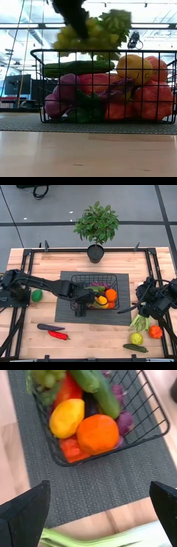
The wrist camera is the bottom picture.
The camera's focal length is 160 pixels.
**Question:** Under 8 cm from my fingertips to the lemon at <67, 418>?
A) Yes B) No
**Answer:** B) No

